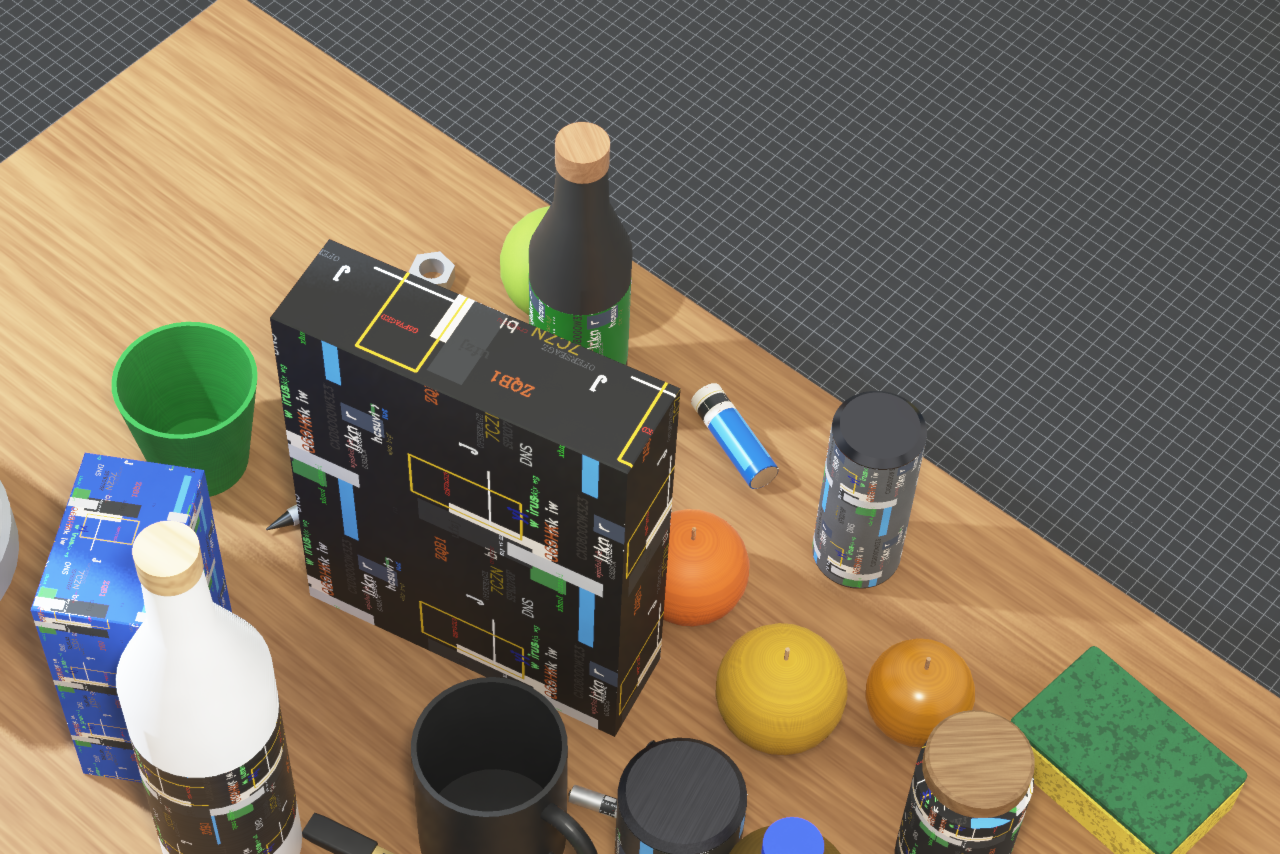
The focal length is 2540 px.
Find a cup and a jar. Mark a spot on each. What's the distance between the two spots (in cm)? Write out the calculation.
Cup: pixel (190, 399), depth ≈ 153.9 cm
Jar: pixel (968, 788), depth ≈ 128.9 cm
Offset in the image plane ≈ 48.3 cm
Depth offset = 153.9 − 128.9 = 25.0 cm
Distance = √(offset in the image plane² + depth offset²) = √(48.3² + 25.0²) = 54.4 cm
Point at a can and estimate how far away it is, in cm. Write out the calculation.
Location: (868, 488)
Edges: (823, 480), (913, 498)
Span in the image = √((913 − 823)² + (498 − 480)²) = 92 px
True span ≈ 5.2 cm
Depth = focal length × true span / span in the image = 2540 × 5.2 / 92 = 143.6 cm
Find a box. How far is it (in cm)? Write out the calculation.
Location: (478, 482)
Edges: (283, 407), (666, 570)
Span in the image = √((666 − 283)² + (570 − 407)²) = 416 px
True span ≈ 22.3 cm
Depth = focal length × true span / span in the image = 2540 × 22.3 / 416 = 136.2 cm
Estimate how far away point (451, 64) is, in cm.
265.4
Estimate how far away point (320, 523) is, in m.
1.41
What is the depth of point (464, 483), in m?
1.30
